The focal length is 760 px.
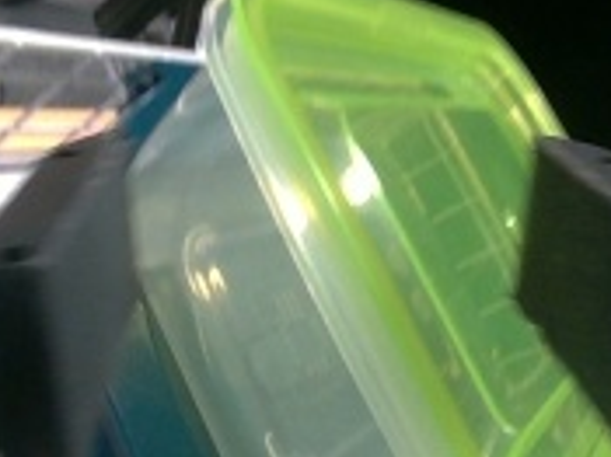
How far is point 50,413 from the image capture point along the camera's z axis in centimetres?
7.8

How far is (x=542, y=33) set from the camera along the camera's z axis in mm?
1309

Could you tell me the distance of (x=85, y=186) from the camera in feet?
0.300

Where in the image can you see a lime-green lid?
[378,193]

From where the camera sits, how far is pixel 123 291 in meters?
0.102

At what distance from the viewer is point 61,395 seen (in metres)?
0.078

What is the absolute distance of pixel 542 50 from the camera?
1.313 metres

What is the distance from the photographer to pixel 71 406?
8.0 centimetres

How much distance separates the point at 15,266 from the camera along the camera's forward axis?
0.073 metres
